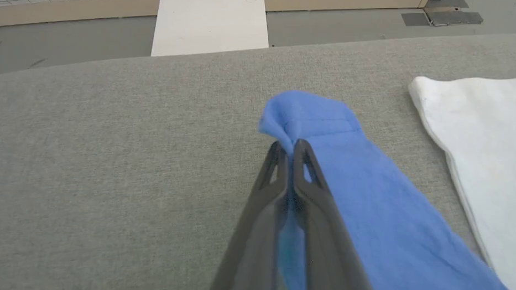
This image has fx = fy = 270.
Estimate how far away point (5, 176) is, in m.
0.176
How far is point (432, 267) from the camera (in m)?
0.146
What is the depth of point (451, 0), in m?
0.822
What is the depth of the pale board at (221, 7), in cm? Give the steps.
Physical size ≈ 22.6 cm
Edge pixels: (157, 11), (265, 5)
Size in pixels = √((265 - 157)² + (11 - 5)²) = 108 px
Depth = focal length · physical size / size in pixels = 270 · 22.6 / 108 = 56.5 cm
